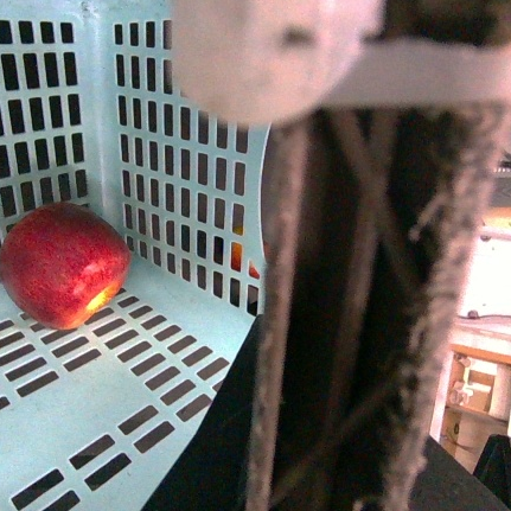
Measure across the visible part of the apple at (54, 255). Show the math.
Real span: about 7.0 cm
Endpoints: (20, 221), (104, 305)
Apparent span = sqrt((104 - 20)^2 + (305 - 221)^2) = 119 px
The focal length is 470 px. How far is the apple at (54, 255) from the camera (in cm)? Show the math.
Distance = focal length * real span / apparent span = 470 * 7.0 / 119 = 27.6 cm
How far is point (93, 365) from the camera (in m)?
0.285
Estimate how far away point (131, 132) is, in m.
0.317
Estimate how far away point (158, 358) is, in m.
0.294
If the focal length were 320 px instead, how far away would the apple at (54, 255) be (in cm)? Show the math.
Distance = focal length * real span / apparent span = 320 * 7.0 / 119 = 18.8 cm
